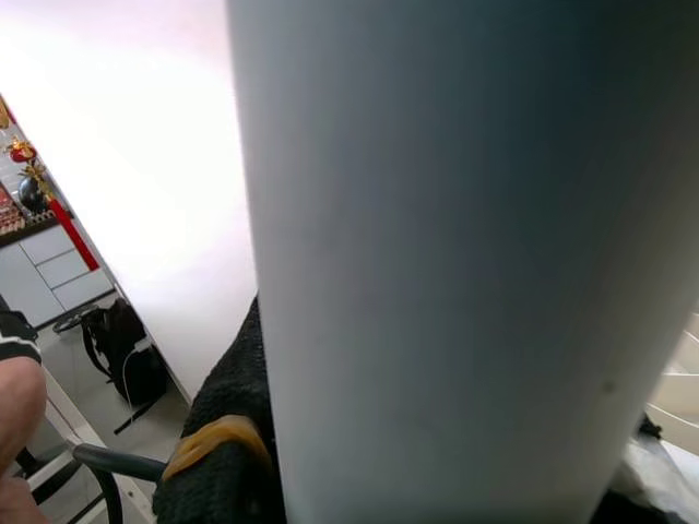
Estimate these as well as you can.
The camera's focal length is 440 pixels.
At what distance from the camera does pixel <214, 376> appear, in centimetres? Roughly 7.3 cm from the viewpoint.
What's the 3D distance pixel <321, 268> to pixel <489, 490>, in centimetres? About 4.2 cm.
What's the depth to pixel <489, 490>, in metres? 0.064 m or so.
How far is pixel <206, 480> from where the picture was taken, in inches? Approximately 2.4 in.
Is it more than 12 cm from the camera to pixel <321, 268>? No.
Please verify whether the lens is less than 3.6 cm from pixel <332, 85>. No.
